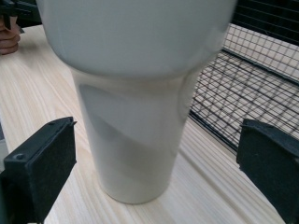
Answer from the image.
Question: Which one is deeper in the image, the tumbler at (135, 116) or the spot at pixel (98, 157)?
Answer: the spot at pixel (98, 157)

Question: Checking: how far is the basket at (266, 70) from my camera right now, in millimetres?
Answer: approximately 381mm

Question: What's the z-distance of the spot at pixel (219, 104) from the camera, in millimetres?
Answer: approximately 308mm

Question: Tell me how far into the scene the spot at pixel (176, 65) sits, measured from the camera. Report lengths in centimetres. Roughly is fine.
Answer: approximately 9cm

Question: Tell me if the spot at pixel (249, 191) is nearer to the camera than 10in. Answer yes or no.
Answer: yes

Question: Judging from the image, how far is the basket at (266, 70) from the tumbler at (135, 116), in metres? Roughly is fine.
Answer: approximately 0.36m

